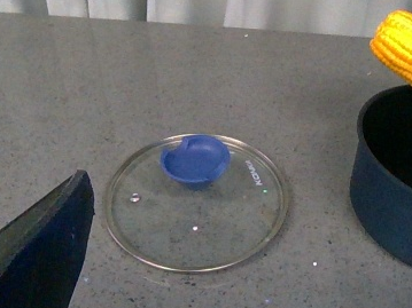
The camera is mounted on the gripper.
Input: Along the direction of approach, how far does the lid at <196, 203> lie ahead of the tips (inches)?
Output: 9.3 inches.
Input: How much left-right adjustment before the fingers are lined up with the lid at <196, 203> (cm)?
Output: Left: 3.9 centimetres.
